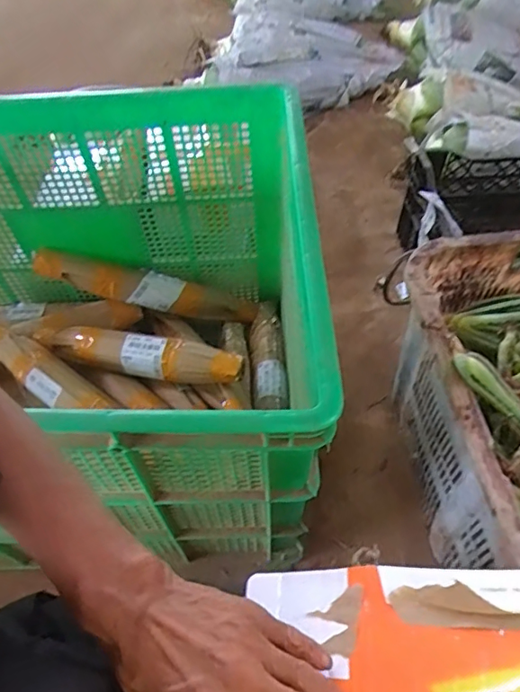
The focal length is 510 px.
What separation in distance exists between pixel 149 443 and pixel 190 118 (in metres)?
0.55

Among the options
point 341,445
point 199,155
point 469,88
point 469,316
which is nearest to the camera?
point 469,316

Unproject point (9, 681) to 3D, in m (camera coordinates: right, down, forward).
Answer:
(-0.139, 0.186, 0.283)

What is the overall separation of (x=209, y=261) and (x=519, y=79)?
3.611ft

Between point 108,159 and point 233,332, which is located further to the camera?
point 233,332

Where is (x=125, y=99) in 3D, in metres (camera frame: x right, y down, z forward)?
(-0.200, -0.367, 0.760)

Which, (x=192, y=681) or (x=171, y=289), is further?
(x=171, y=289)

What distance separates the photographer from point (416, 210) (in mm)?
1076

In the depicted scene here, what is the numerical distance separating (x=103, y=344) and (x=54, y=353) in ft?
0.33

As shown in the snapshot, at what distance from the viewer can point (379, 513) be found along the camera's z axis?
0.87m

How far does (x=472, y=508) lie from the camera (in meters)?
0.62

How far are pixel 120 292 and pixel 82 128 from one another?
30.7cm

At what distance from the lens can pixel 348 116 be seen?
143.4 centimetres

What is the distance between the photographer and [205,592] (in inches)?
13.84

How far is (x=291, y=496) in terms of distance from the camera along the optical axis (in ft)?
1.95

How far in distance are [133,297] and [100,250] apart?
0.365ft

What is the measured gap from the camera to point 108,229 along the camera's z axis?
0.94 m

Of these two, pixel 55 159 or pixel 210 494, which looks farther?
pixel 55 159

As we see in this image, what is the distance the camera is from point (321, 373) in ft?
1.53

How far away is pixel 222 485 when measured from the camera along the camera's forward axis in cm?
58.9

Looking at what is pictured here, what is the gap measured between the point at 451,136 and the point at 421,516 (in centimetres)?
83.4

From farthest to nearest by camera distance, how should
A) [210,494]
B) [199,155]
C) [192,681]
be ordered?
[199,155] → [210,494] → [192,681]

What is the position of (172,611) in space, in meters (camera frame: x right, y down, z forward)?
(-0.057, 0.174, 0.334)
